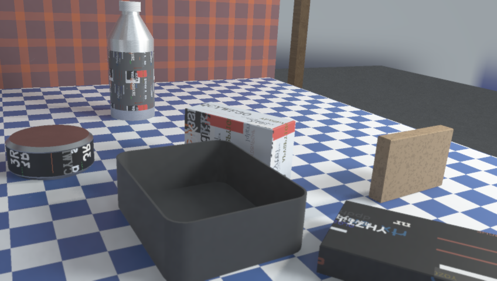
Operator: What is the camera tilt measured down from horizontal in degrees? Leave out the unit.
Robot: 18
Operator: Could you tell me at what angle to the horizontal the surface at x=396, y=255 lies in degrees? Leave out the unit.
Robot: 0
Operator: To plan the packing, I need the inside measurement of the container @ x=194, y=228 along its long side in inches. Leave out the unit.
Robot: 5.6
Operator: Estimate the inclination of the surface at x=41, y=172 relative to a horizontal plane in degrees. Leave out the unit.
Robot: 90
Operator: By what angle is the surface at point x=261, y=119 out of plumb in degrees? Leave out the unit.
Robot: 90
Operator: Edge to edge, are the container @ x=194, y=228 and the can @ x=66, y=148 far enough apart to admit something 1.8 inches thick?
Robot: Yes.
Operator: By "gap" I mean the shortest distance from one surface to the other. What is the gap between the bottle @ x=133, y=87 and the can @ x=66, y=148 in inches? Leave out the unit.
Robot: 5.8
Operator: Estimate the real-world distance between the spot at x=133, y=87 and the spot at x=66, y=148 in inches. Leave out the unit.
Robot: 8.7
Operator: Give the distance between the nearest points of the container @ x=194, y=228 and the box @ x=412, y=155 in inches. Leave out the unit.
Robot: 4.5
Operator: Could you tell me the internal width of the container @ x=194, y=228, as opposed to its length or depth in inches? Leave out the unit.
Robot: 4.4
